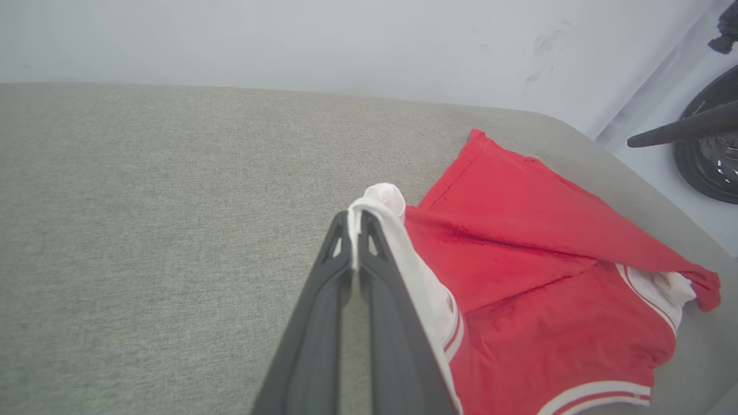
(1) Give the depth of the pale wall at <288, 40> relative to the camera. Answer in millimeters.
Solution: 552 millimeters
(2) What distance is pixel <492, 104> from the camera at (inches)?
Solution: 32.2 inches
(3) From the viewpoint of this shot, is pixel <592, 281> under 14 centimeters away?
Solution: Nope
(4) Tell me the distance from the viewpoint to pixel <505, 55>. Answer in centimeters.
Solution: 71.7 centimeters
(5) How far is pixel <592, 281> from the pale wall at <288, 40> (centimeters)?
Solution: 61.0 centimeters
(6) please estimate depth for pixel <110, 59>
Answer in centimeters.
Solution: 48.8 centimeters
